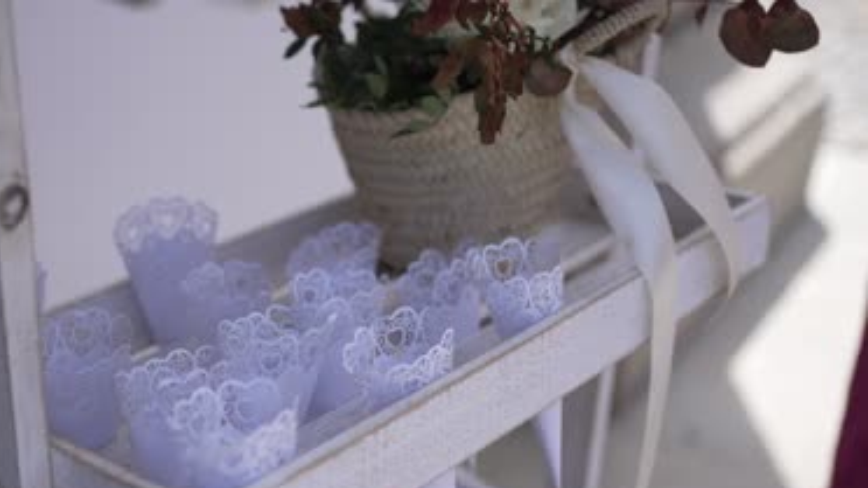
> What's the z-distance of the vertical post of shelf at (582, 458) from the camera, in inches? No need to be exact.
63 inches
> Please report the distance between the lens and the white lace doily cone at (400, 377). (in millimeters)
1038 millimeters
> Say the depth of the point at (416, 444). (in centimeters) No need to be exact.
104 centimeters
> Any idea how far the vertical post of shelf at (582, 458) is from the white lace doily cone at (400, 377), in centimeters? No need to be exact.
61 centimeters
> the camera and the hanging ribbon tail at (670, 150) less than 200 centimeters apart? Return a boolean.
true
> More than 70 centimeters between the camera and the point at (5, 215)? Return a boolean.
true
